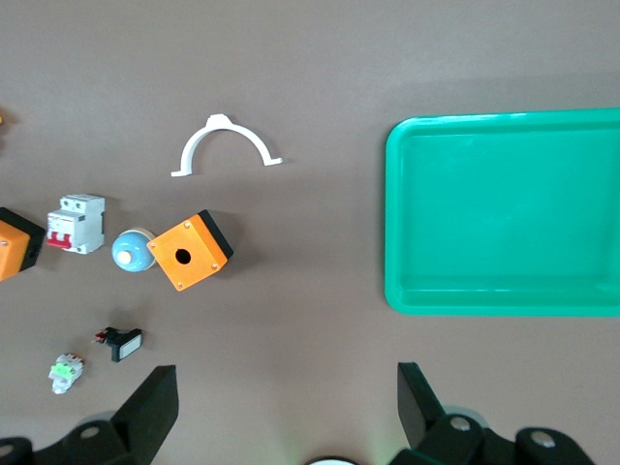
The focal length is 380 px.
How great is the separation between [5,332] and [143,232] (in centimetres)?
34.6

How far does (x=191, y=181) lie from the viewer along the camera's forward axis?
0.524 metres

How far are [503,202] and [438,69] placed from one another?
19.0 cm

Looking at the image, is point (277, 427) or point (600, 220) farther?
point (277, 427)

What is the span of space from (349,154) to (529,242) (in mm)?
269

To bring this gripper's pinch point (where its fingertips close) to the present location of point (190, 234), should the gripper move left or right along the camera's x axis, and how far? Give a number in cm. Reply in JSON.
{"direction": "left", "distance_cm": 14.6}

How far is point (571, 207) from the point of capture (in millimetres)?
480

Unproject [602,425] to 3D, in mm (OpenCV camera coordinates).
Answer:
(443, 293, 569)

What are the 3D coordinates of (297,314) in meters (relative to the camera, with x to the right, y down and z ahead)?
(-0.022, 0.122, 0.568)

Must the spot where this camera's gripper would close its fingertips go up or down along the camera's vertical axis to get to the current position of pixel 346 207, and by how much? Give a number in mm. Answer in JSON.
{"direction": "up", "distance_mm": 95}

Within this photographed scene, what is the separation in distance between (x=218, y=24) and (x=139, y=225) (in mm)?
297

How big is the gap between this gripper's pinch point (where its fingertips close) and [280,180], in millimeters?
373

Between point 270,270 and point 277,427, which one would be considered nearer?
point 270,270

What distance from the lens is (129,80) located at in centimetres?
49.2

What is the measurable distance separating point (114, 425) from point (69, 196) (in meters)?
0.503

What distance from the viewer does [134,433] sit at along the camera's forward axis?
0.114m

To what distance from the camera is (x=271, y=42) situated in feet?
1.512

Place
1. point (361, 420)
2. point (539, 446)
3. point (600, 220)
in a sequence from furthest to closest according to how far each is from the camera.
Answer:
point (361, 420)
point (600, 220)
point (539, 446)

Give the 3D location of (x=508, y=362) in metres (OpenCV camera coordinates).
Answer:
(0.292, 0.192, 0.555)

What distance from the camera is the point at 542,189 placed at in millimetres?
477

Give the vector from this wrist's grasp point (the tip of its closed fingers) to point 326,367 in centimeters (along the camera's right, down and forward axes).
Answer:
(3.4, 15.1, 42.7)

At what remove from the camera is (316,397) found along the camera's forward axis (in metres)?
0.610

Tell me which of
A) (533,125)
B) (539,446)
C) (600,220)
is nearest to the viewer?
(539,446)

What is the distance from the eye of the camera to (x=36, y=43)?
49.0 cm

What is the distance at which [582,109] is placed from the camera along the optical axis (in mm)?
430

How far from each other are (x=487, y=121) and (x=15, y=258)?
666 mm
